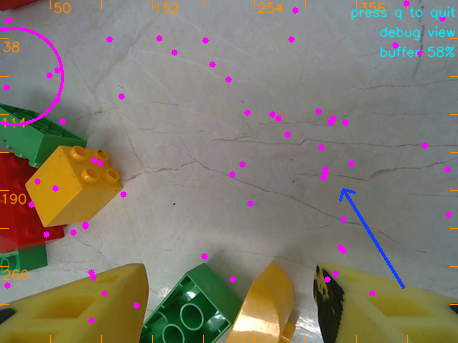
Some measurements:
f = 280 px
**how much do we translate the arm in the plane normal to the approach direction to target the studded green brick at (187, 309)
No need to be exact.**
0.02 metres left and 0.05 metres down.

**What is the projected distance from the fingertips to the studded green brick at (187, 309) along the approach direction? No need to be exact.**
Around 0.03 metres to go.

